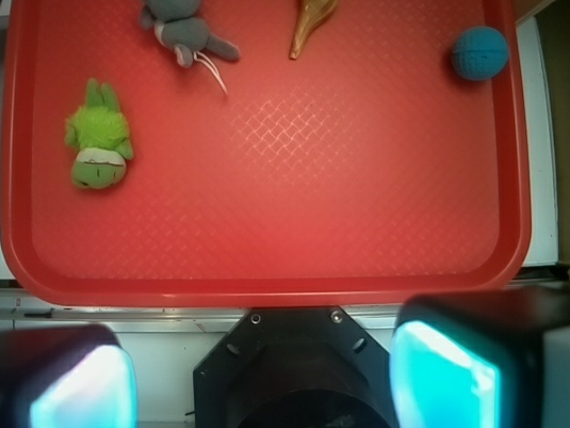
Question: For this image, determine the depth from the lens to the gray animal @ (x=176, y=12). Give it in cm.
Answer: 24.3 cm

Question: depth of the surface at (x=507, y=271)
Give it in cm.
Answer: 26.8 cm

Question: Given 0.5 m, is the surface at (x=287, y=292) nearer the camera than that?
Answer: yes

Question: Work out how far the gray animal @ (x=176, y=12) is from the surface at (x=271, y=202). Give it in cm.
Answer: 15.6 cm

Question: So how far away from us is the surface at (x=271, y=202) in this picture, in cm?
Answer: 27.1 cm

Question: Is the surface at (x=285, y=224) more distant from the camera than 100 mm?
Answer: yes

